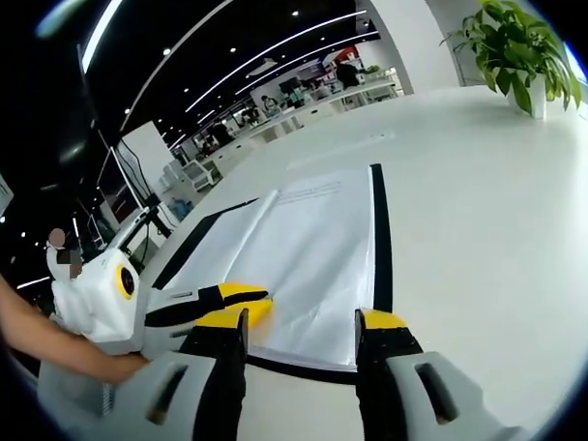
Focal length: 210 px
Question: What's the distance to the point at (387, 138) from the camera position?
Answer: 40.1 cm.

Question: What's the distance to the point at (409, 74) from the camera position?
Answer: 169.1 cm.

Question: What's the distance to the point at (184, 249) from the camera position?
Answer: 44.7 cm.

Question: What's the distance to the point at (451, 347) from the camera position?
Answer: 8.5 cm.

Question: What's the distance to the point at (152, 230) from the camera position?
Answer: 167.7 cm.

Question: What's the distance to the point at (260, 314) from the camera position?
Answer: 17.2 cm.

